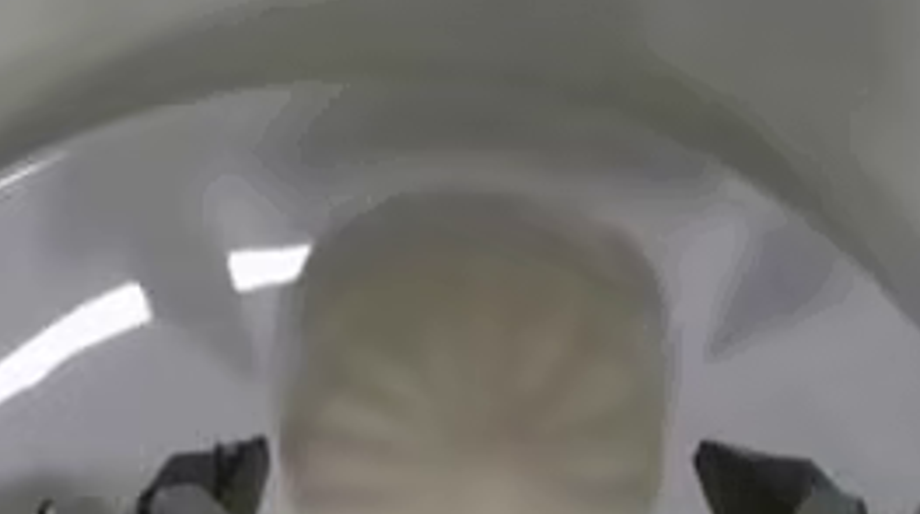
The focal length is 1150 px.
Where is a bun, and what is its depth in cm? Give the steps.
Position in the image: (473, 375)
Edges: (281, 382), (669, 382)
Apparent span = 669 - 281 = 388 px
True span: about 8.6 cm
Depth = focal length * true span / apparent span = 1150 * 8.6 / 388 = 25.5 cm
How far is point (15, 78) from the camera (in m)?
0.248
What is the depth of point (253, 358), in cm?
24.5
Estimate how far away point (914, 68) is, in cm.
27.5
